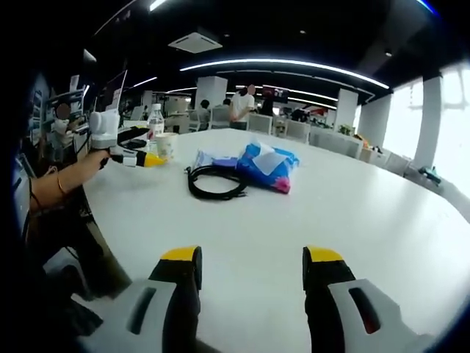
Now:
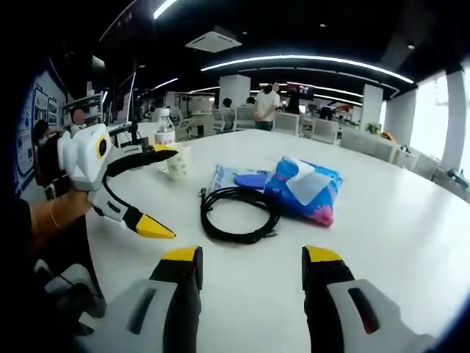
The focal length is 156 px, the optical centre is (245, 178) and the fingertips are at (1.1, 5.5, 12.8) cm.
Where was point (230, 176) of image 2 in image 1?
[209, 160]
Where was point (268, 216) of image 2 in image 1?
[239, 184]
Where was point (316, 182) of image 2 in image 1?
[275, 159]
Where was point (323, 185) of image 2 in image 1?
[280, 160]
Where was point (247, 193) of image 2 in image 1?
[223, 169]
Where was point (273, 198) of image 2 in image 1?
[243, 172]
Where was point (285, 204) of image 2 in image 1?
[252, 175]
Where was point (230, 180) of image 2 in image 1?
[209, 162]
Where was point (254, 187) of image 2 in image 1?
[228, 166]
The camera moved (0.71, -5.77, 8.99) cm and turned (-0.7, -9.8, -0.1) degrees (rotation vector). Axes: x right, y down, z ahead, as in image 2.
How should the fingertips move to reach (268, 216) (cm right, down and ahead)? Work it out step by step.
In image 1: (239, 184)
Lens distortion: small
With the camera's turn undone = (239, 184) rotated by (0.7, 9.8, 0.1) degrees = (266, 182)
Disparity in y = 182 - 216 = -34 px
Pixels from centre = 182 - 178 = 4 px
Depth = (focal length * move down - pixels from centre * move ahead) / disparity = (156 * (-5.77) - 4 * 8.99) / (-34) = (-900.12 - 35.96) / (-34) = -936.08 / (-34) = 27.5 cm
Right of the camera ~ 4.1 cm
Down from the camera ~ 6.9 cm
Offset = (right, down, depth) - fingertips = (4.1, 6.9, 27.5) - (1.1, 5.5, 12.8) = (3.0, 1.4, 14.7) cm
Between the fingers? no
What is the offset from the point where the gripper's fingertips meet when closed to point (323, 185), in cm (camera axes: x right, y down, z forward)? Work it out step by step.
In image 1: (280, 160)
Lens distortion: small
With the camera's turn undone = (280, 160) rotated by (0.7, 9.8, 0.1) degrees = (310, 157)
Disparity in y = 157 - 185 = -28 px
Pixels from centre = 157 - 178 = -21 px
Depth = (focal length * move down - pixels from centre * move ahead) / disparity = (156 * (-5.77) - (-21) * 8.99) / (-28) = (-900.12 - (-188.79)) / (-28) = -711.33 / (-28) = 25.4 cm
Right of the camera ~ 13.9 cm
Down from the camera ~ 1.3 cm
Offset = (right, down, depth) - fingertips = (13.9, 1.3, 25.4) - (1.1, 5.5, 12.8) = (12.8, -4.2, 12.6) cm
Between the fingers? no
